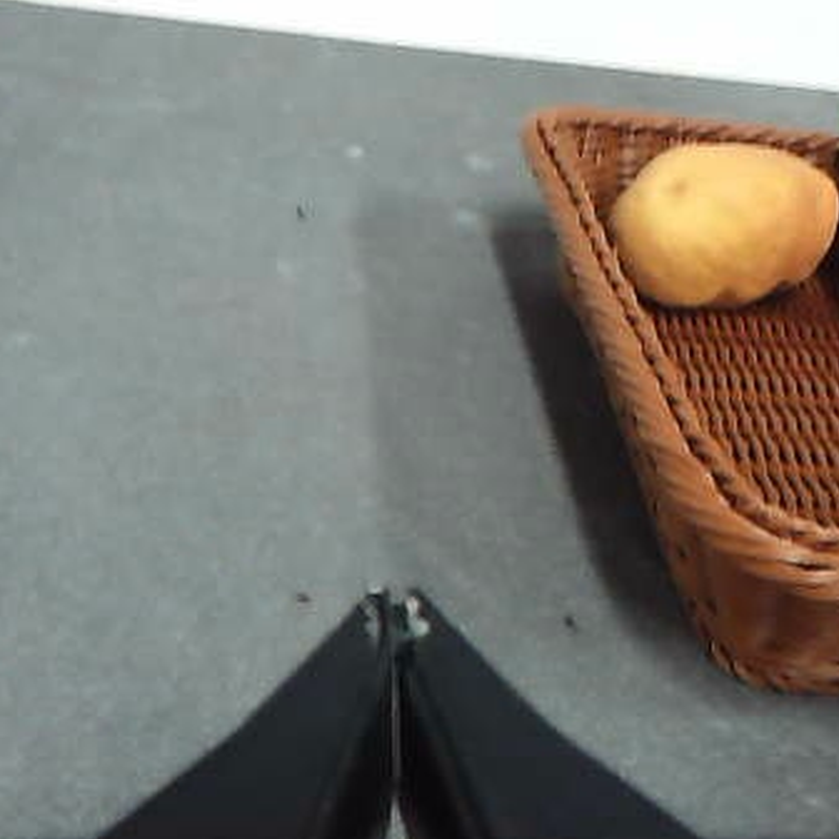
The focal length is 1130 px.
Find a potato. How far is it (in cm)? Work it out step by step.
Pixel: (722, 223)
Edges: (724, 146), (724, 305)
Size in the image = 305 - 146 = 159 px
Physical size ~ 6.2 cm
Depth = focal length * physical size / size in the image = 1130 * 6.2 / 159 = 44.1 cm
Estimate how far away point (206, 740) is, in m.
0.262
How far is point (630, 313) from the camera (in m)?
0.329
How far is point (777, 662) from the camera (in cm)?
28.8
